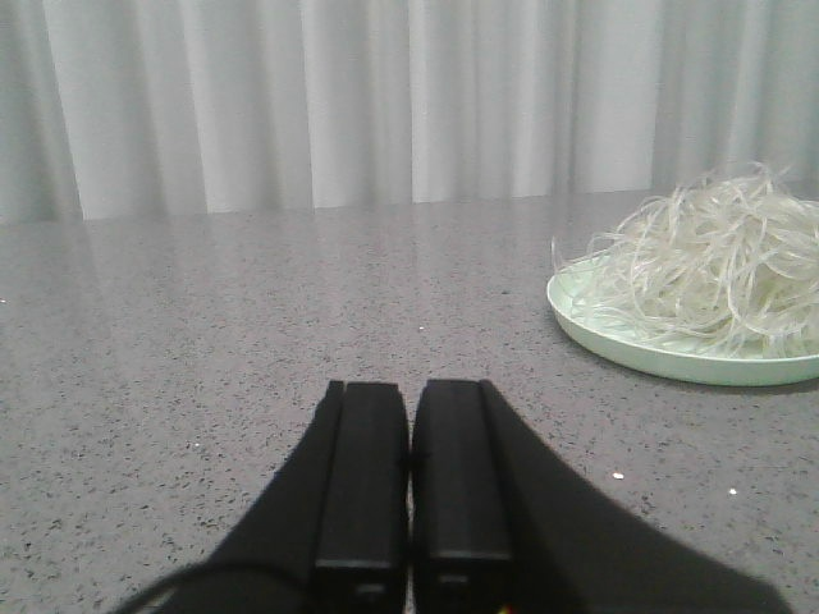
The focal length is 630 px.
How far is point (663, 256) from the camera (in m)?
0.36
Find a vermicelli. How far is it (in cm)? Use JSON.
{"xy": [717, 262], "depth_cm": 33.9}
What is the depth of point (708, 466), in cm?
26.4
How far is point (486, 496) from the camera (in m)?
0.09
